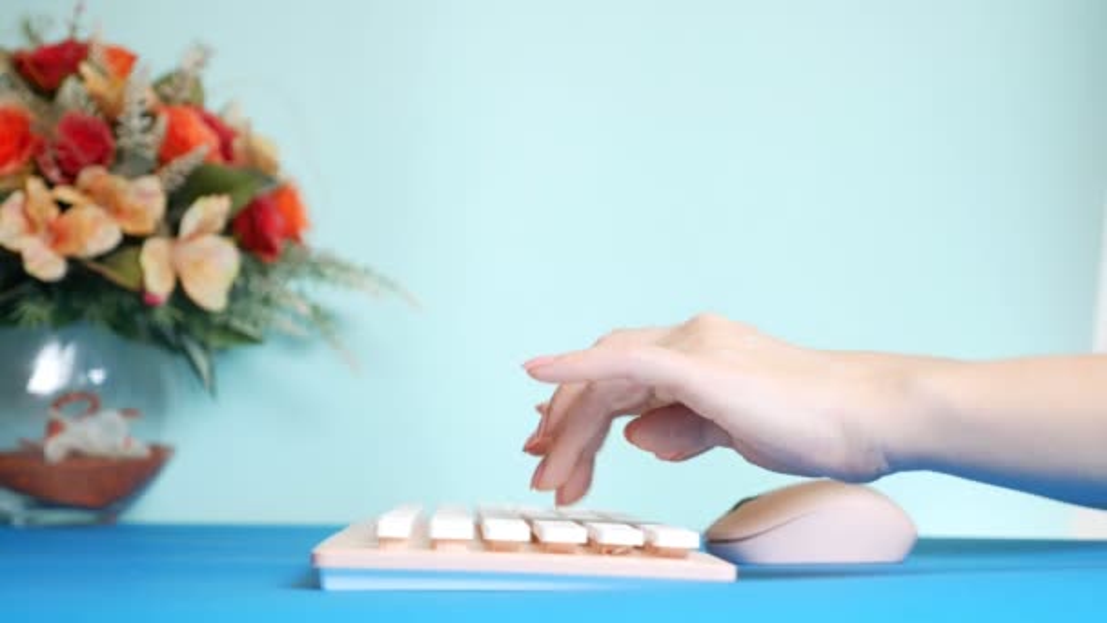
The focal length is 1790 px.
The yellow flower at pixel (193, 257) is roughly 7.3 centimeters across.
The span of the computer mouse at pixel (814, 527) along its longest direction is 8.8 centimeters.
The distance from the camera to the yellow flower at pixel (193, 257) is 105.2 centimeters.
